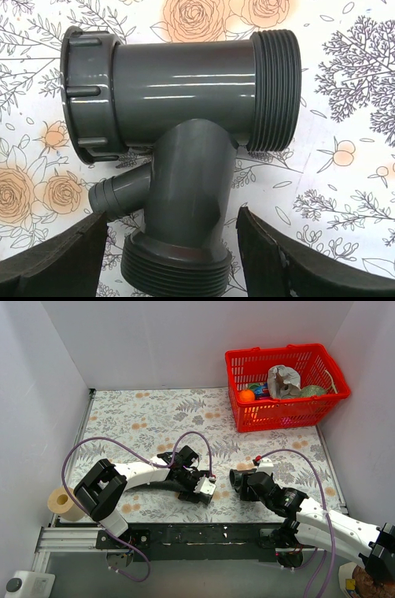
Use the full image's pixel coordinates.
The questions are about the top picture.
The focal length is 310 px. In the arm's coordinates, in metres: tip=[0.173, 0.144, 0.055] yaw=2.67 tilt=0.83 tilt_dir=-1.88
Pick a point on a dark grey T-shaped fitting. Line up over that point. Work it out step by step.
Dark grey T-shaped fitting: pixel (182, 89)
Where the gripper would land: (172, 218)
Offset right in the picture ≈ 0.007 m
Offset up in the picture ≈ 0.059 m
Picture right, in the arm's axes = (cos(yaw), sin(yaw)) = (cos(2.67), sin(2.67)) = (-0.891, 0.454)
Picture up, in the arm's axes = (-sin(yaw), cos(yaw)) = (-0.454, -0.891)
Move = offset right × picture right + offset up × picture up = 0.007 × (-0.891, 0.454) + 0.059 × (-0.454, -0.891) = (-0.033, -0.049) m
Goal = tip + move = (0.173, 0.144) + (-0.033, -0.049) = (0.140, 0.095) m
Length of the move = √((-0.033)² + (-0.049)²) = 0.059 m
Already lined up (within 0.02 m)? 0.059 ≥ 0.02, so no
